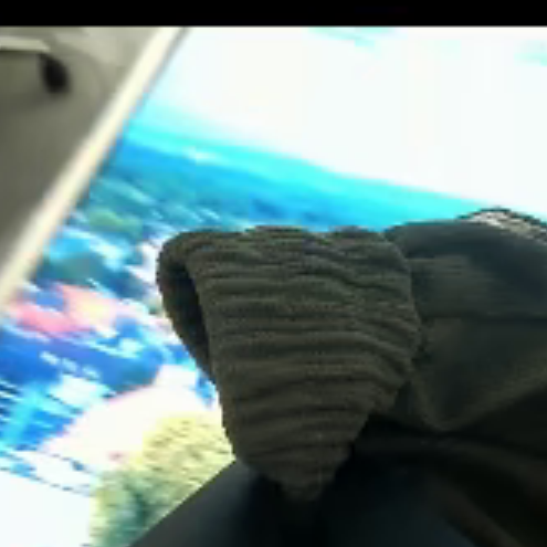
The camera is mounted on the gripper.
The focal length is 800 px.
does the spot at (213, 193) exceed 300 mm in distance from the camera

Yes.

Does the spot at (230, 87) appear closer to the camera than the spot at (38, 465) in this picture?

No.

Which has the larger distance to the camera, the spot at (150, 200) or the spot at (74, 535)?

spot at (150, 200)

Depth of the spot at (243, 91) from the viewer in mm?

663

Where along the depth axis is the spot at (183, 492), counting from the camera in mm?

479

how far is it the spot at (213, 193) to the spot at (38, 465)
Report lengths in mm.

235

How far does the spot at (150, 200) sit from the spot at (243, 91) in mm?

126

